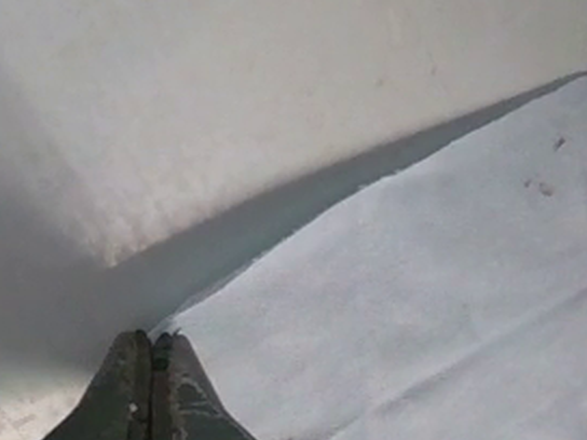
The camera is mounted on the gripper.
Which sits in front relative to the camera, the spot at (139, 14) or the spot at (415, 320)?
Answer: The spot at (139, 14)
Depth comparison between the spot at (367, 141) and the spot at (26, 257): which is farther?
Answer: The spot at (367, 141)
Estimate the camera's range to the spot at (117, 294). Roughly is fine.
Answer: 14 cm
How much distance separates the camera from the spot at (523, 124)? Roughly is fine.
Answer: 19 cm
In the actual world, the spot at (91, 281) is how far from the spot at (415, 320)? Roughly is fine.
Answer: 8 cm
From where this photo was taken, how far away is the spot at (91, 281)? Roughly is fine.
Answer: 14 cm
Please determine how far apart the spot at (26, 257) and the spot at (117, 294) are. Roughly is fine.
Answer: 2 cm
